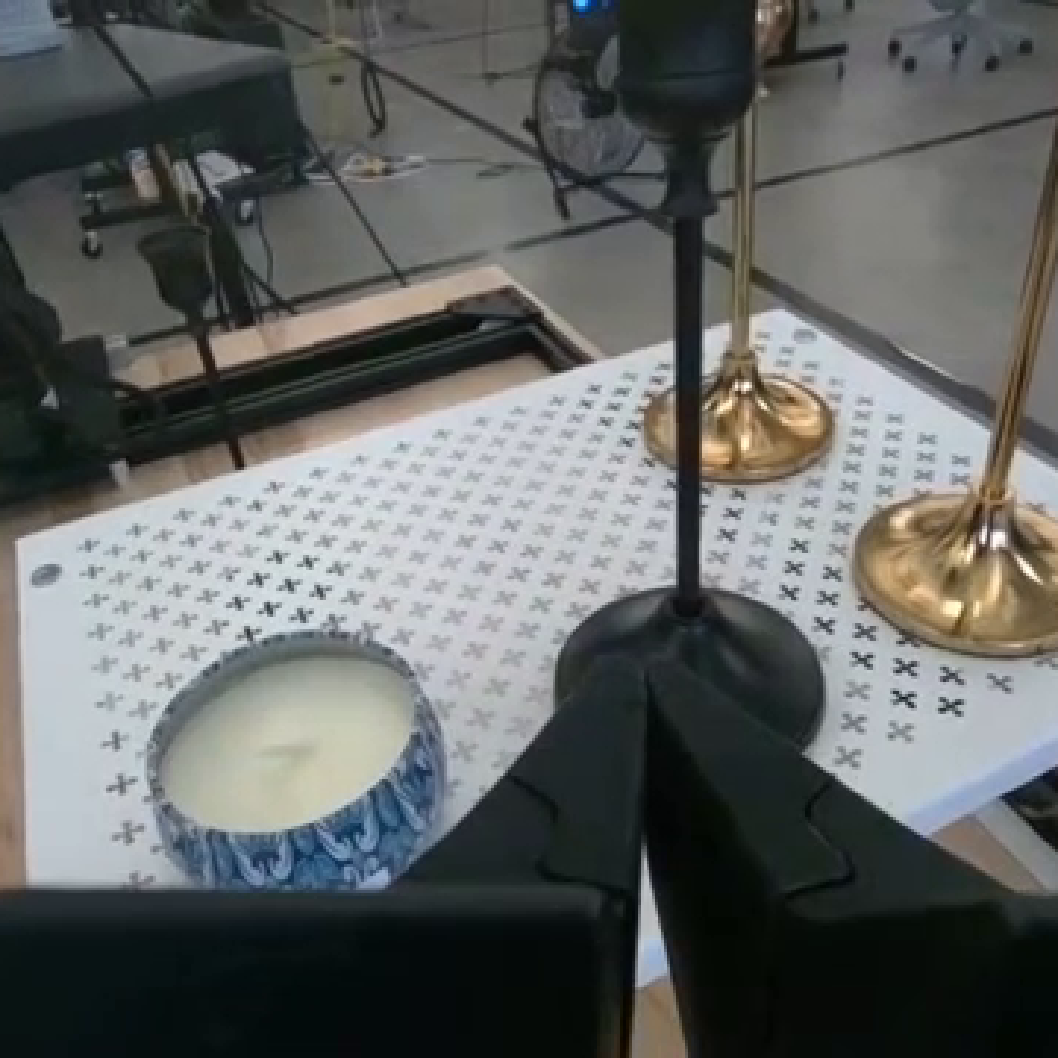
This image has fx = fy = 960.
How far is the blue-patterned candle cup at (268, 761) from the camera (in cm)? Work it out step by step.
Actual size: about 6.0 cm
Edges: (148, 761), (442, 761)
Size in pixels = 442 - 148 = 294 px
Depth = focal length * actual size / size in pixels = 960 * 6.0 / 294 = 19.6 cm
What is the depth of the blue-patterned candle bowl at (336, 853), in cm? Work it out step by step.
Actual size: about 6.0 cm
Edges: (148, 761), (442, 761)
Size in pixels = 442 - 148 = 294 px
Depth = focal length * actual size / size in pixels = 960 * 6.0 / 294 = 19.6 cm
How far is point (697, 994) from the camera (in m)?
0.08
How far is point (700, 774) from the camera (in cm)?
7.5
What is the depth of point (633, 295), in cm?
267.8
